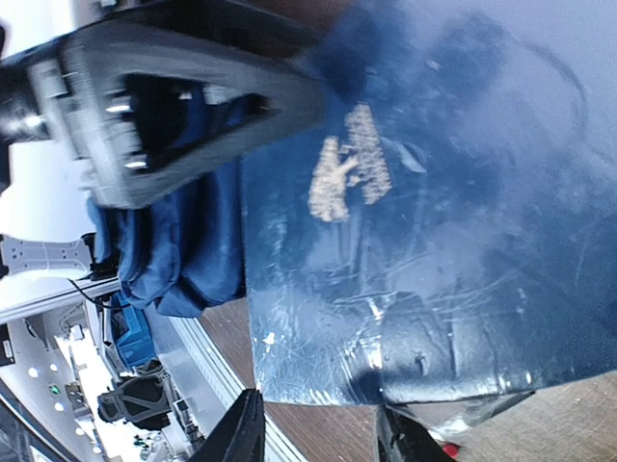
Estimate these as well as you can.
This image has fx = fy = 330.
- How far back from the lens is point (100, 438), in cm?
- about 239.8 cm
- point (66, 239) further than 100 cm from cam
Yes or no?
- no
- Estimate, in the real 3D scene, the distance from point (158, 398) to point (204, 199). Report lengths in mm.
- about 2687 mm
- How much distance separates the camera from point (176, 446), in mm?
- about 889 mm
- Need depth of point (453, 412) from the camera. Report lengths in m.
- about 0.143 m
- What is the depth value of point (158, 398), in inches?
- about 86.3 in
